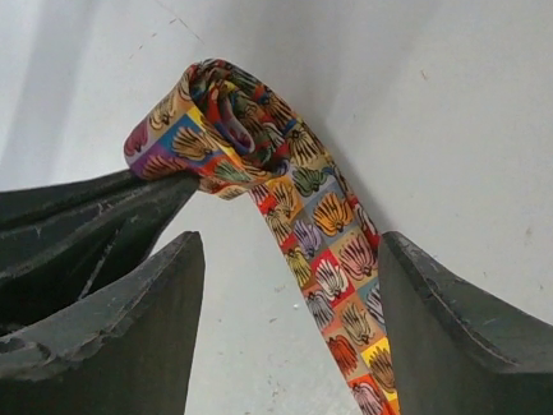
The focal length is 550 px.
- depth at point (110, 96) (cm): 36.6
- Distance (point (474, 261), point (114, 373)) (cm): 16.5
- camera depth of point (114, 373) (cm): 8.0
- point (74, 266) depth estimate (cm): 21.5
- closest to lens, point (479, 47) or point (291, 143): point (479, 47)
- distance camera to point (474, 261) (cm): 21.2
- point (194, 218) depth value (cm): 32.3
